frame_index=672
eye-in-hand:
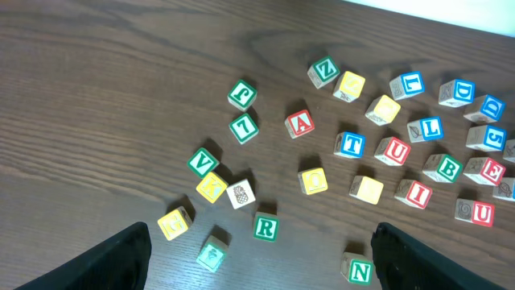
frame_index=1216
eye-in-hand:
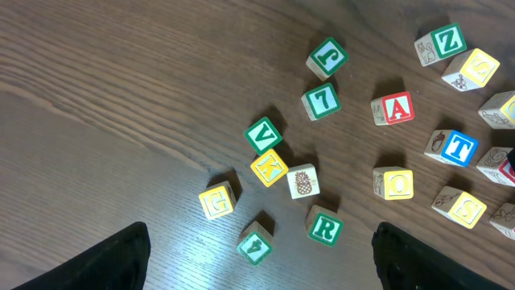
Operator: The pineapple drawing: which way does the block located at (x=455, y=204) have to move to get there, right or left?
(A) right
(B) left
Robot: (B)
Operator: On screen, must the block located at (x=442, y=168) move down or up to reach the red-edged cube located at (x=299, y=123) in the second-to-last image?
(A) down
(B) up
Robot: (B)
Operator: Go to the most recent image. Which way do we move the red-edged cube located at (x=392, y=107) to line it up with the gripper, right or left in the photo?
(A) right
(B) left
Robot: (B)
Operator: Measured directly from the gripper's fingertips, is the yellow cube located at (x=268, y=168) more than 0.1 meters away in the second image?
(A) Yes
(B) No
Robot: (A)
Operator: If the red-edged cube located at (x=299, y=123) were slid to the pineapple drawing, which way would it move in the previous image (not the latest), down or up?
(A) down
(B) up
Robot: (A)
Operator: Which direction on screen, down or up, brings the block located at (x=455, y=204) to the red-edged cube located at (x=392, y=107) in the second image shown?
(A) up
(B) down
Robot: (A)
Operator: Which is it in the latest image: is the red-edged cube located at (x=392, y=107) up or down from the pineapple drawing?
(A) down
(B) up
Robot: (B)
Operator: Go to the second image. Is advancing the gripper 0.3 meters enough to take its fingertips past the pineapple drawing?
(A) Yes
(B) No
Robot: (A)
